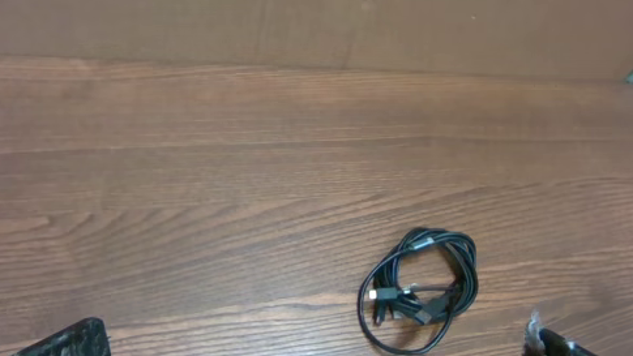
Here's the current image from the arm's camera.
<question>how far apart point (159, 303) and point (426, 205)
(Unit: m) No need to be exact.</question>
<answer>0.34</answer>
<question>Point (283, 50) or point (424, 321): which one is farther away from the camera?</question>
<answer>point (283, 50)</answer>
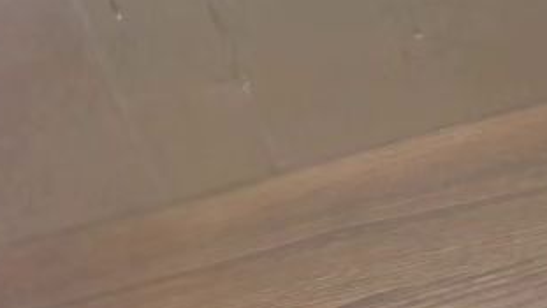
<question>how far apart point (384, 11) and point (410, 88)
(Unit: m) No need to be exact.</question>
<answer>0.09</answer>
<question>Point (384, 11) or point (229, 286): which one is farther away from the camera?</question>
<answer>point (384, 11)</answer>
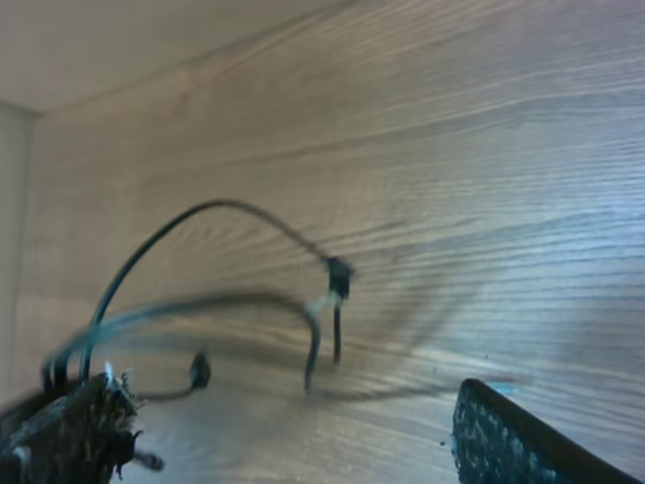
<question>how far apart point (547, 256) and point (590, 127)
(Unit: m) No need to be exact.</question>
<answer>0.11</answer>
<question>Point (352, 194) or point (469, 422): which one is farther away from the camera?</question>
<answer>point (352, 194)</answer>
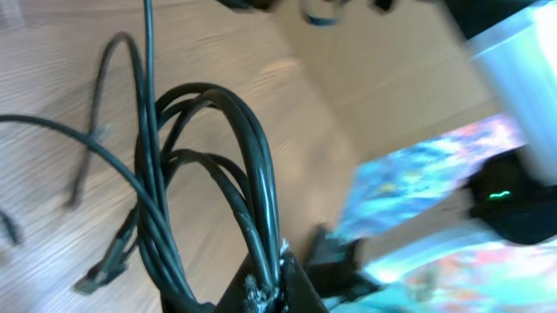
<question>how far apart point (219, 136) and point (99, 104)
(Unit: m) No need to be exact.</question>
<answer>0.21</answer>
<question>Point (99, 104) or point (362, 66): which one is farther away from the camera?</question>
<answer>point (362, 66)</answer>
